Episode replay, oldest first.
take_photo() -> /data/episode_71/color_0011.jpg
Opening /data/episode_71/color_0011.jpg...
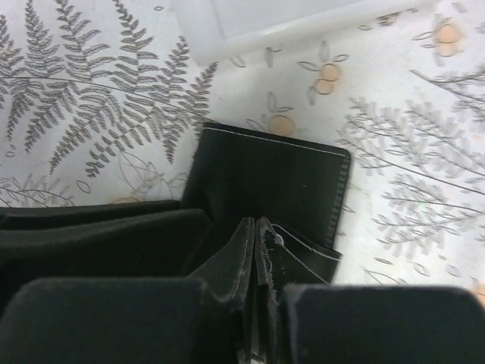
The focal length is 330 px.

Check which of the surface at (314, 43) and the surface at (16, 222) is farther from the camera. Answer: The surface at (314, 43).
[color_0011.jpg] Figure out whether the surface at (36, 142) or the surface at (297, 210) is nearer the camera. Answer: The surface at (297, 210).
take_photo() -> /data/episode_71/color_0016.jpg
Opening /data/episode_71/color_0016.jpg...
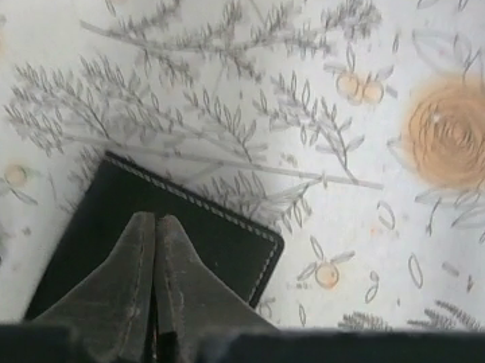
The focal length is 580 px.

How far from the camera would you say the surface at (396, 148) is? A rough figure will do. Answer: ~24cm.
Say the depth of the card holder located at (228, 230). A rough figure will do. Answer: ~22cm.
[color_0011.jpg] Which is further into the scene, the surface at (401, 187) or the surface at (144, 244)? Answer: The surface at (401, 187).
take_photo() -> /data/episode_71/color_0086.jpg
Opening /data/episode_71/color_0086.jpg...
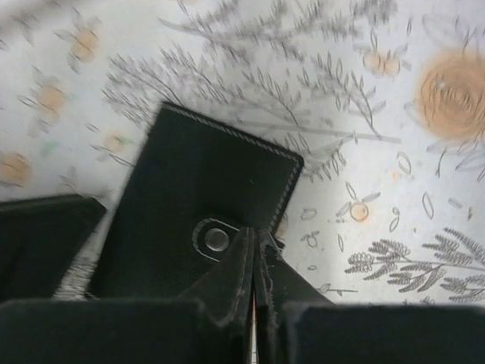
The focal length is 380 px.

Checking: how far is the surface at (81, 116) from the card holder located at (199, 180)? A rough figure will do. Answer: ~7cm.
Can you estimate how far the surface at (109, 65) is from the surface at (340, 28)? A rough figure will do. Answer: ~12cm.
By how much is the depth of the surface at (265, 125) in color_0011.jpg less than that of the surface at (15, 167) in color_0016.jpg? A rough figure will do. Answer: 6cm.
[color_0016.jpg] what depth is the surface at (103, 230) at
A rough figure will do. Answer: ~22cm.
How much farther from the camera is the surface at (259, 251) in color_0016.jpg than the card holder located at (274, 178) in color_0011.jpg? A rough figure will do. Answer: 6cm.
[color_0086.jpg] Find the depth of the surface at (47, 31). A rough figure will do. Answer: ~20cm.
